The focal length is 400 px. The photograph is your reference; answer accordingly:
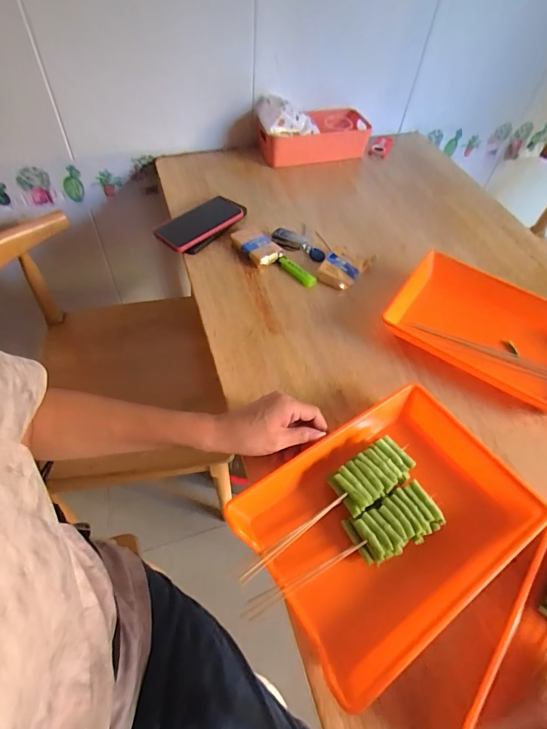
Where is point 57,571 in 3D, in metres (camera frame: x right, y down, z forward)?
(-0.151, 0.145, 0.283)

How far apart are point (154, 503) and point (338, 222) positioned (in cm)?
87.6

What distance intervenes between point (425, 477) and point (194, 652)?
35.4 centimetres

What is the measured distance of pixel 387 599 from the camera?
0.407m

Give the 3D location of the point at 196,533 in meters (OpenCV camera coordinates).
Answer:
(-0.207, 0.455, 1.091)

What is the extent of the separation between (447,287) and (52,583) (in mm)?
657

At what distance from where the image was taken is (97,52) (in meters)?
0.539

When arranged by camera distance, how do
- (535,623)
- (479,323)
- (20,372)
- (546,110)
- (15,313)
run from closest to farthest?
(20,372) → (535,623) → (479,323) → (15,313) → (546,110)

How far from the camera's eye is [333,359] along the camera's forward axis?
0.575 meters

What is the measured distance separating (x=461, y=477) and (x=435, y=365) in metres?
0.170

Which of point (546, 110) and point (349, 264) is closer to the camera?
point (349, 264)

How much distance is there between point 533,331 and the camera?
0.654m

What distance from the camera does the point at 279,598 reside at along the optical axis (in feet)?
3.069

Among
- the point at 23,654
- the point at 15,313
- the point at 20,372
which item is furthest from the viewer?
the point at 15,313

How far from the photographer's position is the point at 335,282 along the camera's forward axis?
66.9 cm

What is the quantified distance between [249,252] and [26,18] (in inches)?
17.06

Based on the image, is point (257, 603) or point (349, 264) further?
point (257, 603)

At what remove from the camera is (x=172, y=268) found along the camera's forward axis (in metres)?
1.037

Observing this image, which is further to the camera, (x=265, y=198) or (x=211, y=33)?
(x=265, y=198)

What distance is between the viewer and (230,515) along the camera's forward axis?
1.349 feet

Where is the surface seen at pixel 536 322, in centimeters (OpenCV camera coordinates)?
(42.1, -6.8, 64.7)

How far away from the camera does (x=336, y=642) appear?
37.5 cm

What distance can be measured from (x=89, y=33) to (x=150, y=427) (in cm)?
51.1
